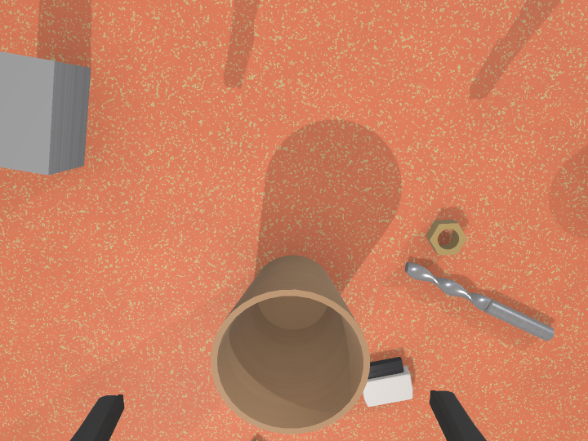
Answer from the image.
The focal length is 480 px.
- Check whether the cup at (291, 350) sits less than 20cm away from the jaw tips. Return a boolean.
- true
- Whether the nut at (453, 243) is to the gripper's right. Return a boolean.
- true
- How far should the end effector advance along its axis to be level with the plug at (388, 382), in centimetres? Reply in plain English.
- The remaining forward travel before the fingers are even with the plug at (388, 382) is 11.6cm.
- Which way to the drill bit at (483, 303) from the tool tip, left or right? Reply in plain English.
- Compared with the jaws, the drill bit at (483, 303) is off to the right.
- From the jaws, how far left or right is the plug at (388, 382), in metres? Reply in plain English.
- I need to move sideways to line up with the plug at (388, 382), and the move is 0.070m right.
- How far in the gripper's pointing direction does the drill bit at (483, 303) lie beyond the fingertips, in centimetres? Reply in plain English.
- The axial distance from the jaws to the drill bit at (483, 303) is 11.9cm.
